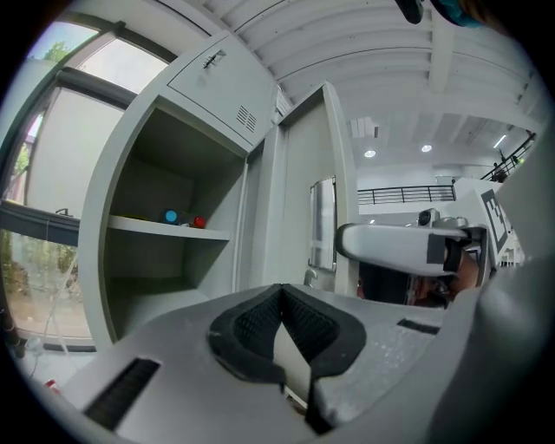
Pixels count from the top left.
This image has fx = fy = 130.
**Question:** Depth of point [395, 268] from the viewer? (Unit: meters)
**Answer:** 0.065 m

**Question:** distance from point [236, 287] to point [164, 164]? (Unit: meters)
**Answer:** 0.508 m

**Question:** In the actual world, point [395, 268] is how far from point [364, 184]? (Unit: meters)
**Answer:** 7.200 m

